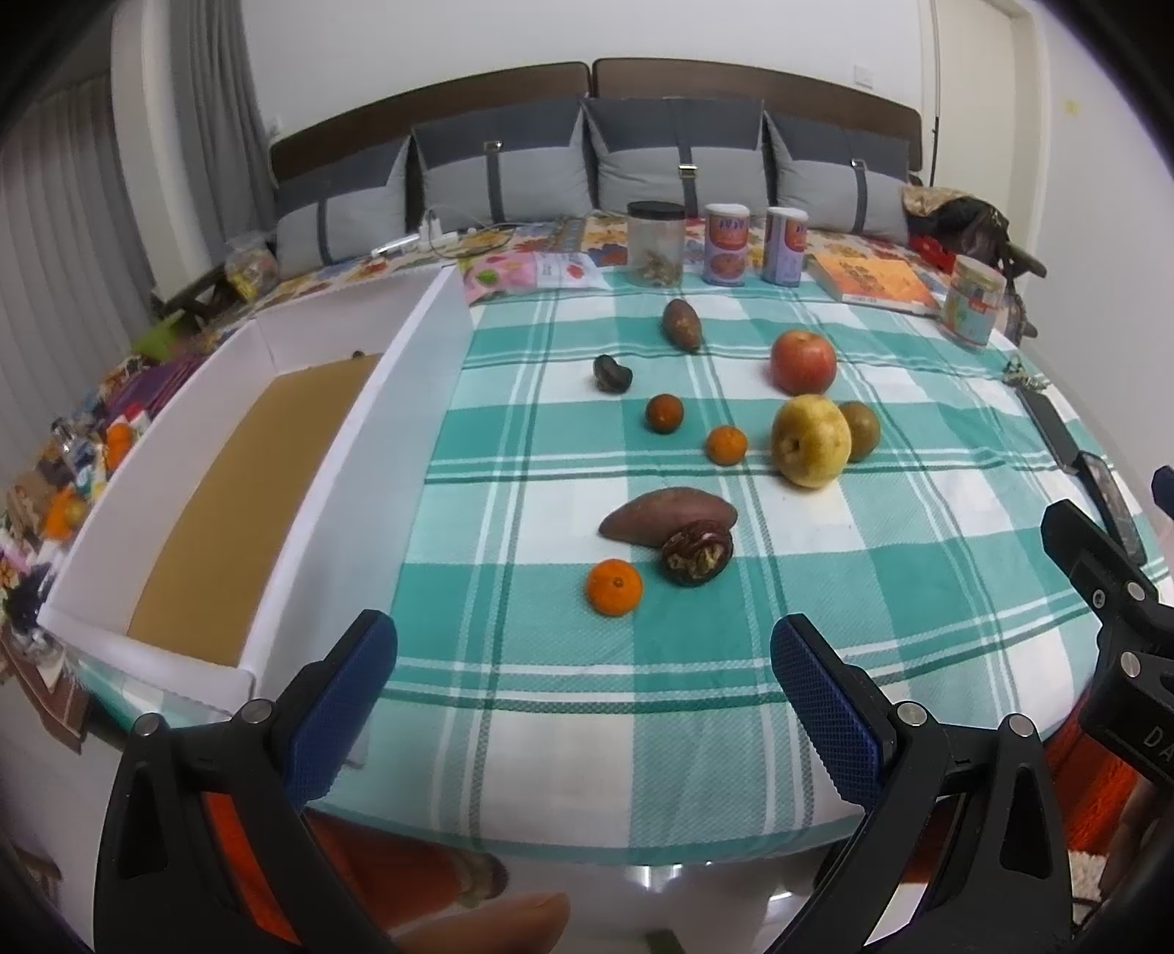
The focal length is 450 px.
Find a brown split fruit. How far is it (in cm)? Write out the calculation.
Pixel: (698, 552)
Edge pixels: (669, 577), (725, 528)
Size in pixels = √((725 − 669)² + (577 − 528)²) = 74 px
Actual size ≈ 4.4 cm
Distance from the camera = focal length × actual size ÷ size in pixels = 450 × 4.4 ÷ 74 = 26.8 cm
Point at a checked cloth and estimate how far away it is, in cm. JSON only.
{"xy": [918, 588], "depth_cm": 24.6}
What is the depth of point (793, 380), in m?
0.385
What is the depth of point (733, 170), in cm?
110.4
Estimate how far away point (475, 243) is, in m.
1.129
